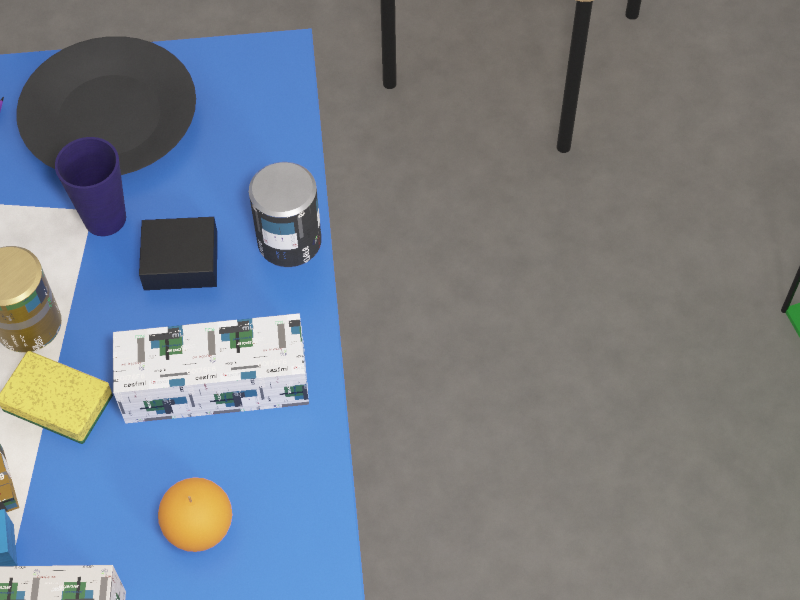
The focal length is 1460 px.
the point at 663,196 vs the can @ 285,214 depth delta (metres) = 1.24
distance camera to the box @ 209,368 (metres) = 1.52
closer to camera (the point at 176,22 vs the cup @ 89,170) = cup @ 89,170
